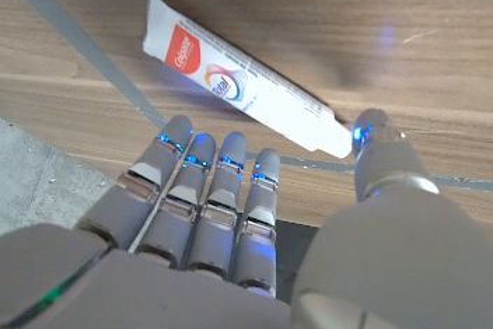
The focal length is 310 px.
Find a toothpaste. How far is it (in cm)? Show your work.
Location: (199, 55)
Endpoints: (231, 104), (258, 62)
Size in the image = sqrt((258 - 231)^2 + (104 - 62)^2) = 50 px
Physical size: about 2.3 cm
Distance from the camera = focal length * physical size / size in the image = 310 * 2.3 / 50 = 14.3 cm
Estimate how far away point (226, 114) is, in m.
0.214
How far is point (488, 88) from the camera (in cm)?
13.6
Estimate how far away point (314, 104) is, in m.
0.163
